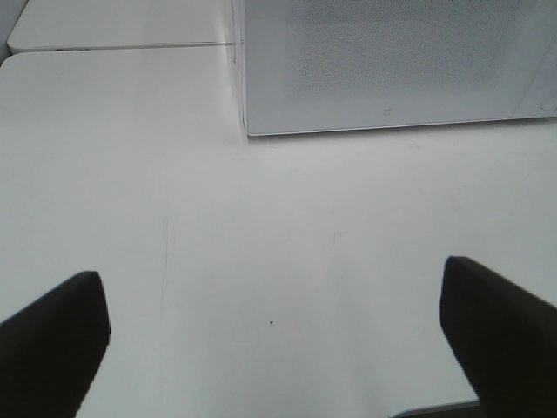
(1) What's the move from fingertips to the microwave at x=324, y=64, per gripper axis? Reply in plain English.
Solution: 5.7 cm right, 3.4 cm up and 38.2 cm forward from the fingertips.
